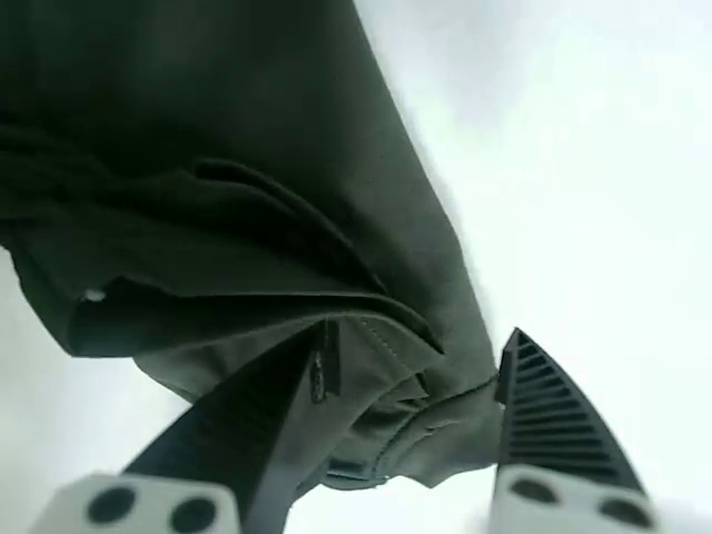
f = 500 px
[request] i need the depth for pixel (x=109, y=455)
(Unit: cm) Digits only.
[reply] 20
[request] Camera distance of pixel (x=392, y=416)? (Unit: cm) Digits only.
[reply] 19
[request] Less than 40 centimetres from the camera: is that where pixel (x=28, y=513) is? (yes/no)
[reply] Yes.
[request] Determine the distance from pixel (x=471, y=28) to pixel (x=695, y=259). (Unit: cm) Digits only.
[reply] 11
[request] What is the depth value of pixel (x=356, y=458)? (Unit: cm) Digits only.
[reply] 20
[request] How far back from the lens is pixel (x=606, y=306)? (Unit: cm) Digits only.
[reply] 18
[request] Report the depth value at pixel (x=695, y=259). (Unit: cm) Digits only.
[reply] 17
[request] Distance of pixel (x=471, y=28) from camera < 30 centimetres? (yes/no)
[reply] Yes.
